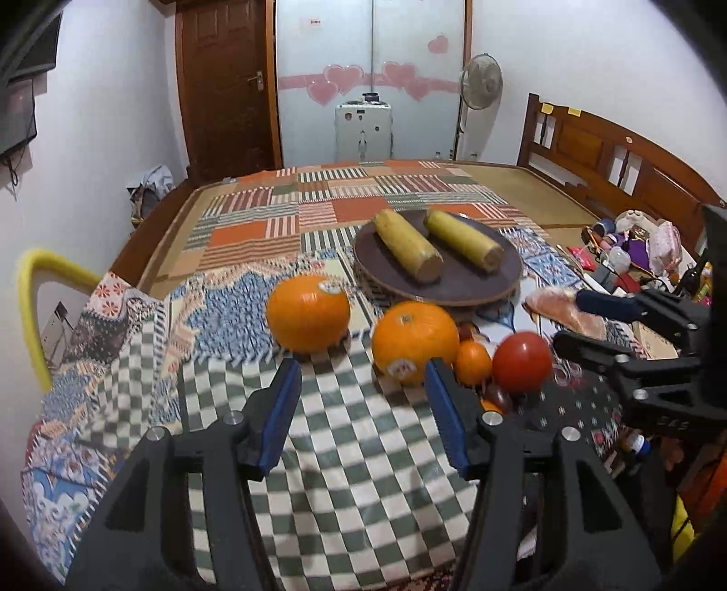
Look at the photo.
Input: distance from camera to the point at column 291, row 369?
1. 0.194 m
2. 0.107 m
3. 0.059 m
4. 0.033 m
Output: 2
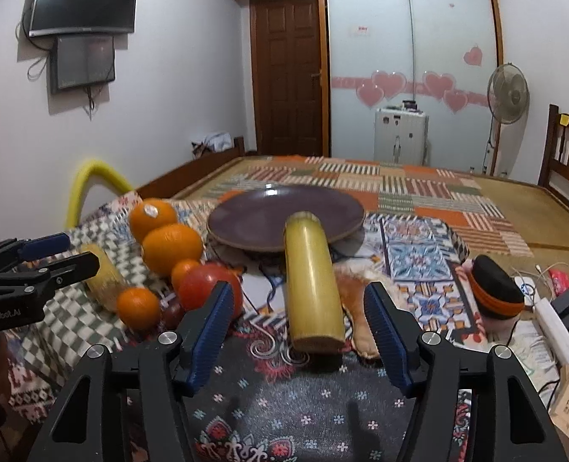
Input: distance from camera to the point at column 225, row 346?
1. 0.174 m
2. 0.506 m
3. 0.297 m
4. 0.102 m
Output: 1
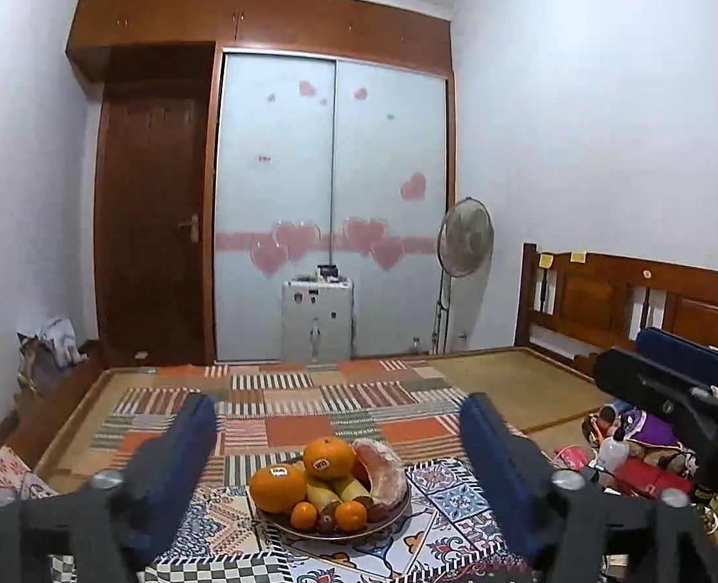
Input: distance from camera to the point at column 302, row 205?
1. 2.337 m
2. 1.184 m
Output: 1
